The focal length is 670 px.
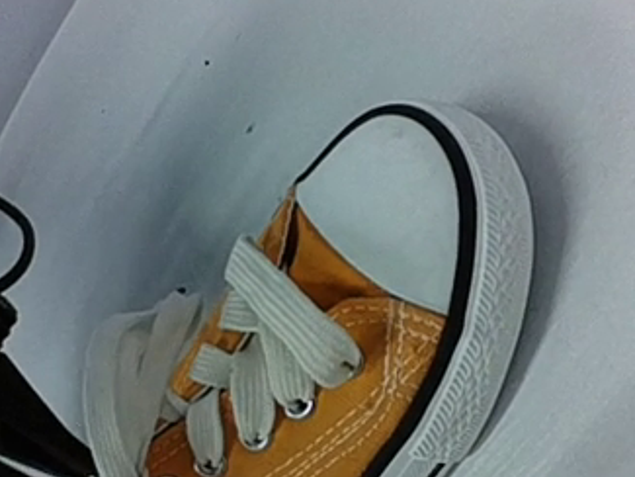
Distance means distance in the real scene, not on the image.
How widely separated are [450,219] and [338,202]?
0.107 feet

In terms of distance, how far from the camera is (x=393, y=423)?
0.520ft

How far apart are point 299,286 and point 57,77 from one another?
40.6 cm

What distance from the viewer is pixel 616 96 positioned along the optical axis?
0.179 metres

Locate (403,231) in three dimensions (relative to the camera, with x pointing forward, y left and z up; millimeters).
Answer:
(161, -21, 2)

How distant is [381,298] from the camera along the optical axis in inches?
6.31

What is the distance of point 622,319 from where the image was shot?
0.158 meters

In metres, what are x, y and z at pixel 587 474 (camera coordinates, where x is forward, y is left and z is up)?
(0.150, -0.067, -0.057)

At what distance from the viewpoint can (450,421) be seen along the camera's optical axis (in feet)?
0.518

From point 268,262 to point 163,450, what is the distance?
65 millimetres

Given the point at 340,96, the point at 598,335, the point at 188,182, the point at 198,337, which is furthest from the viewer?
the point at 188,182

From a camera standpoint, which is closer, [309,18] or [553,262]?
[553,262]

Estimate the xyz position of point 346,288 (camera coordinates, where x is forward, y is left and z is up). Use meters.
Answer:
(0.166, -0.007, -0.012)

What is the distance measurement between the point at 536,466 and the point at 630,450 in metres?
0.026

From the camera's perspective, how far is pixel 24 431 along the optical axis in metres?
0.201

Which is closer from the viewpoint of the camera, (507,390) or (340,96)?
(507,390)

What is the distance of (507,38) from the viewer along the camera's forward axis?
8.34 inches

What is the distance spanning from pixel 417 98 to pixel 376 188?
73 millimetres

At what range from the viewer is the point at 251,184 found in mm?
278

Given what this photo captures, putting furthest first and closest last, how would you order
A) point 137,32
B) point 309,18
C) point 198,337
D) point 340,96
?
point 137,32 > point 309,18 > point 340,96 > point 198,337

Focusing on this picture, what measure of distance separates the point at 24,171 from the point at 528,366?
16.79 inches

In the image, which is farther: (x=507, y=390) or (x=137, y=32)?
(x=137, y=32)

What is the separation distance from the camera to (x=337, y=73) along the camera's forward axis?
26.4cm
